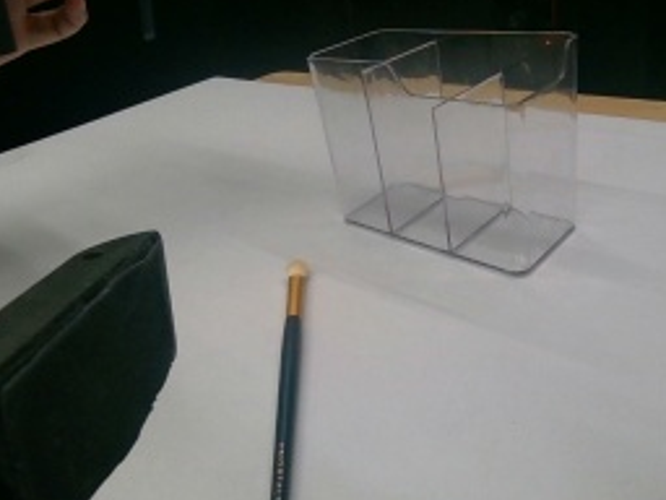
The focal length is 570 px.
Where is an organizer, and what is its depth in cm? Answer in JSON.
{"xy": [446, 102], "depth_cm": 24.8}
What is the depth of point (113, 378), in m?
0.070
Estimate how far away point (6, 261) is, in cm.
36.3
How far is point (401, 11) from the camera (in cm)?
164.7
